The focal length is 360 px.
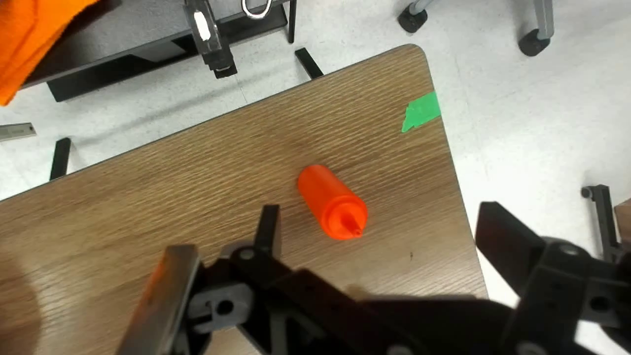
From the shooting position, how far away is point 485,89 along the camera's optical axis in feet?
3.521

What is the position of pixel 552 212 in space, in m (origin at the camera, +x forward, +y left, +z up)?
(1.212, -0.790, -0.115)

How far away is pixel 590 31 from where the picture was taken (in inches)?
42.62

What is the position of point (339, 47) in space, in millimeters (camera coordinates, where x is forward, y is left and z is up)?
(1002, -64, 363)

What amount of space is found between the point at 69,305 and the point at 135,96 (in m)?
0.739

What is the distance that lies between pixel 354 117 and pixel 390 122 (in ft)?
0.117

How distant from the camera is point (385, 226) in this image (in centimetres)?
36.1

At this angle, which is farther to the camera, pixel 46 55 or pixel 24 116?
pixel 24 116

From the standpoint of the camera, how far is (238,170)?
32.4cm

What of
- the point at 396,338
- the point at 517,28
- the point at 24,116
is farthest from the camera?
the point at 517,28

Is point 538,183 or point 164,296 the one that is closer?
point 164,296

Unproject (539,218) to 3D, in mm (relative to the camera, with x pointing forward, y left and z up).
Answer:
(1209, -744, -135)

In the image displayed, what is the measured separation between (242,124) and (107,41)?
122 millimetres

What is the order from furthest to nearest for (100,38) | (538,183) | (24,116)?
(538,183) > (24,116) > (100,38)

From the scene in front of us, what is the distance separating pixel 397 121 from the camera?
34.1 cm

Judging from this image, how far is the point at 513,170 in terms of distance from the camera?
1.151 meters

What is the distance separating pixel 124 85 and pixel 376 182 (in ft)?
2.739

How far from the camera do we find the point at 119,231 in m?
0.313

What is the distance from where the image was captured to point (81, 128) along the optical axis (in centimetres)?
93.5

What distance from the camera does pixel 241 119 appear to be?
12.50 inches

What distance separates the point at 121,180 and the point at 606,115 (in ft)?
4.593

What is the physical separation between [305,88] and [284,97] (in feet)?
0.069

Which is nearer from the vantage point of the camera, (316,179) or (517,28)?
(316,179)
